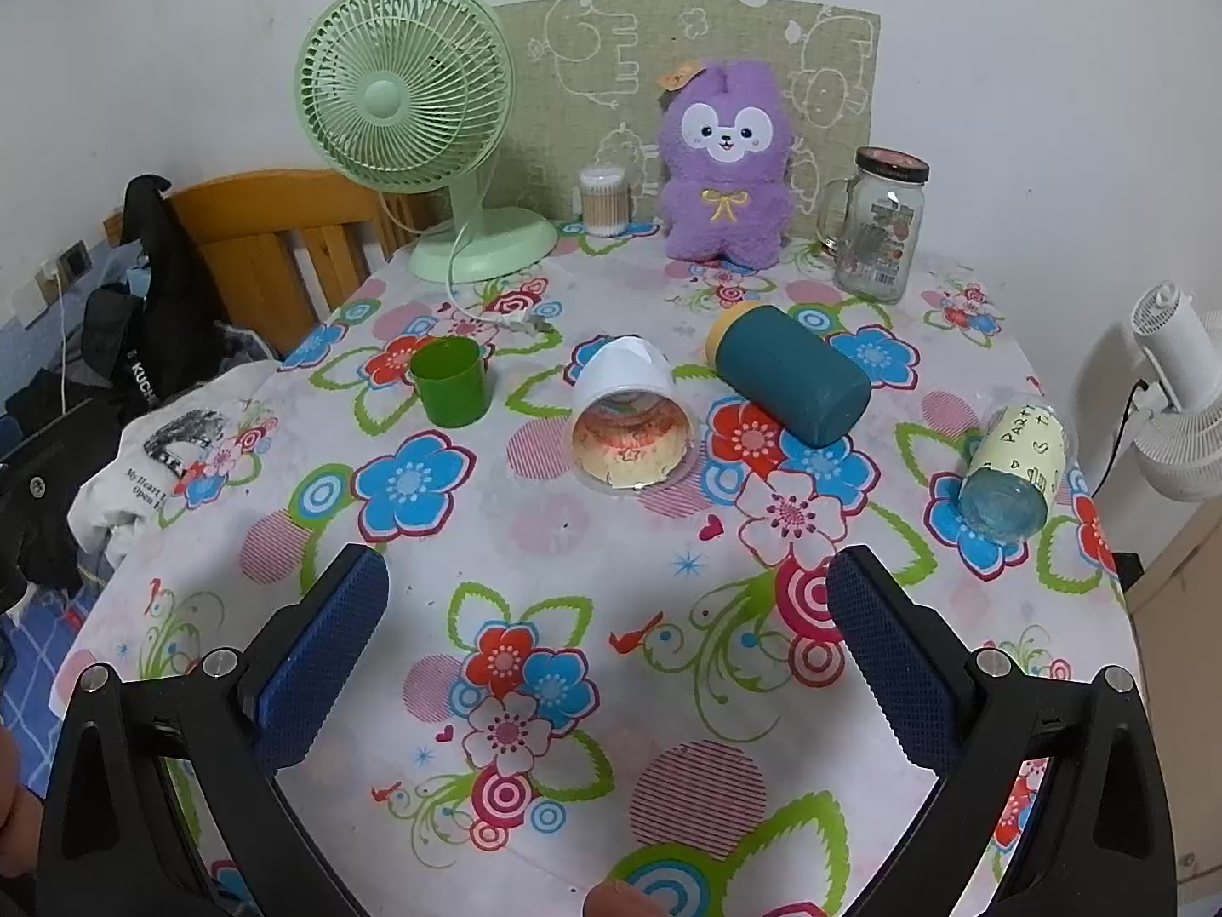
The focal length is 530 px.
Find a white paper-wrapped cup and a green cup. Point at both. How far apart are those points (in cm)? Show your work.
White paper-wrapped cup: pixel (633, 437), depth ≈ 31.2 cm
Green cup: pixel (458, 398), depth ≈ 34.6 cm
Offset across the image ≈ 11.9 cm
Depth offset = 34.6 - 31.2 = 3.4 cm
Total distance = √(offset across the image² + depth offset²) = √(11.9² + 3.4²) = 12.4 cm
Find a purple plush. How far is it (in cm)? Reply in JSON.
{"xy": [728, 129], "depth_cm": 45.4}
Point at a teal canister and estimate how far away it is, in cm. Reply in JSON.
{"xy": [770, 357], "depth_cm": 32.5}
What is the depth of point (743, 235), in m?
0.487
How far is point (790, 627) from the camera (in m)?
0.233
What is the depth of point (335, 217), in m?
0.658
